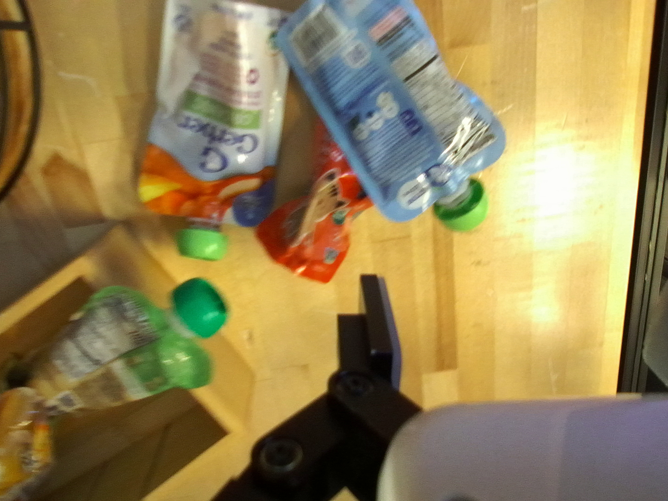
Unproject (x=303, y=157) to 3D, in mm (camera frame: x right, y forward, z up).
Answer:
(-19, 307, 59)

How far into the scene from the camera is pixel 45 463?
0.966 ft

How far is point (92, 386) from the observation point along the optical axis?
0.288m

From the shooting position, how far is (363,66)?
25.6cm

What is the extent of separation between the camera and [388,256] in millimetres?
335

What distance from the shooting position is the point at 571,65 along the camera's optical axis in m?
0.302

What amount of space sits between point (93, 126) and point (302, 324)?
185 millimetres

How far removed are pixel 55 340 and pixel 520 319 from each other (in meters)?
0.312

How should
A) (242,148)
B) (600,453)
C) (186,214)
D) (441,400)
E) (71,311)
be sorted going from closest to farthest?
(600,453), (242,148), (186,214), (71,311), (441,400)

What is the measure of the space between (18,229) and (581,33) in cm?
36.8

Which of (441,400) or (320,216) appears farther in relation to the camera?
(441,400)

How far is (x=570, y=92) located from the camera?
30.7cm

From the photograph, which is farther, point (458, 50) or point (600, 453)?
point (458, 50)

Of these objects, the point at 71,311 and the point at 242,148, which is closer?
the point at 242,148

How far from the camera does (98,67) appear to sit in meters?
0.279

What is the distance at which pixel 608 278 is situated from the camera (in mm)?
356

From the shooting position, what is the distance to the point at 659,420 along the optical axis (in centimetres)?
7.7

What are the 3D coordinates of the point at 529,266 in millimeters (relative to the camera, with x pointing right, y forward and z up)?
(138, 347, -11)

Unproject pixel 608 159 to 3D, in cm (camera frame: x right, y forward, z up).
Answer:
(18.0, 32.4, 6.0)

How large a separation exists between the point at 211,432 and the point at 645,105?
34.8 centimetres

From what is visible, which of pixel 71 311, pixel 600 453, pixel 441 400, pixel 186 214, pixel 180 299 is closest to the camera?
pixel 600 453

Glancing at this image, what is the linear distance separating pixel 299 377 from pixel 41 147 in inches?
9.08

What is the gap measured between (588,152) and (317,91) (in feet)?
0.604
